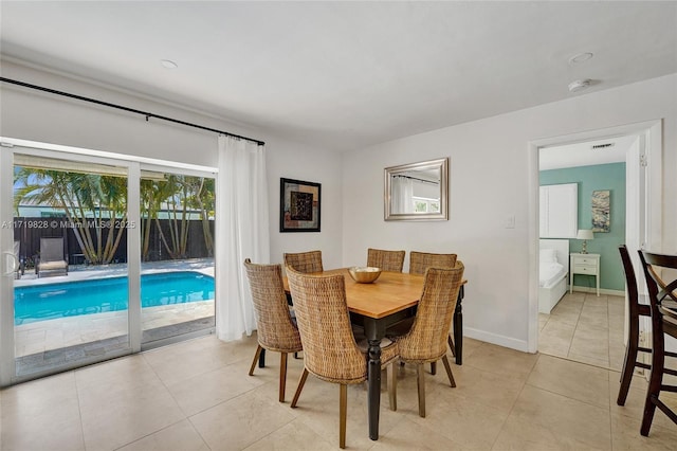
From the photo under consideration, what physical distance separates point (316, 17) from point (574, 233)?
6.08m

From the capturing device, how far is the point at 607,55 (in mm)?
2010

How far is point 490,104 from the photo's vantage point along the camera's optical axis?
2834 millimetres

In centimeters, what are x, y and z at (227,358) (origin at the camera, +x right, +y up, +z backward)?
(-107, -128, -278)

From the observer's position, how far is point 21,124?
2.15 metres

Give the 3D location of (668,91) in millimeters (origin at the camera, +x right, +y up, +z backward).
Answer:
(2614, 1062, -2287)

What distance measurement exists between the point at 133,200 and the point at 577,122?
14.1 feet

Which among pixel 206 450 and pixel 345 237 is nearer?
pixel 206 450

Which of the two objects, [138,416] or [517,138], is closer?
[138,416]

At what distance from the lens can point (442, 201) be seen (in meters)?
3.52

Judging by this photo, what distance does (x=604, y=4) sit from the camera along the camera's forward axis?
1549 mm

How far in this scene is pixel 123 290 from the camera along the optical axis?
284 cm

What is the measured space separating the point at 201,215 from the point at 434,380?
295 centimetres

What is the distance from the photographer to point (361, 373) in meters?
1.71

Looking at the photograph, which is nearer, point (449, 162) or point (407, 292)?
point (407, 292)

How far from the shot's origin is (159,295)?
315 cm

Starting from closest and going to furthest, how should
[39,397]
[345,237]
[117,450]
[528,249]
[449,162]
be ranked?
[117,450] < [39,397] < [528,249] < [449,162] < [345,237]

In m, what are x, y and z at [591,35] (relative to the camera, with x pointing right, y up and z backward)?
(1.58, 1.18, -1.79)

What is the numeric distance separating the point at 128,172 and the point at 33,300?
1.32 metres

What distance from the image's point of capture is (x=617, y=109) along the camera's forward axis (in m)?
2.47

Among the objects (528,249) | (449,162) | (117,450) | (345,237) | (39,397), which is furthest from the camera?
(345,237)

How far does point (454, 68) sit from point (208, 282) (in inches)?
134

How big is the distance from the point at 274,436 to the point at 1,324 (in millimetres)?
2323
